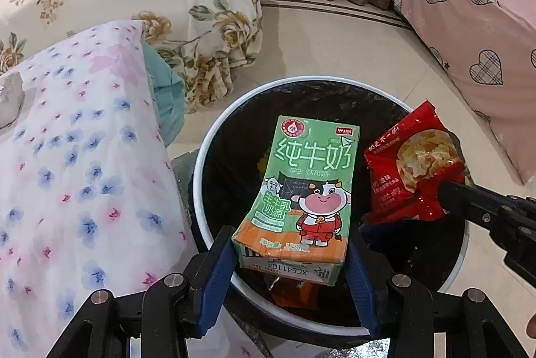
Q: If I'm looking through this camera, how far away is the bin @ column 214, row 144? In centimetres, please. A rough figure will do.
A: Approximately 18 cm.
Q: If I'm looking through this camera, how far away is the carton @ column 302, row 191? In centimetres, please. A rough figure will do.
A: Approximately 12 cm.
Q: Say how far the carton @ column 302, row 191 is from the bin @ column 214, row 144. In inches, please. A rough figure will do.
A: Close to 3 in.
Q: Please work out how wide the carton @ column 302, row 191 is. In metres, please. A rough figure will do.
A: Roughly 0.04 m.
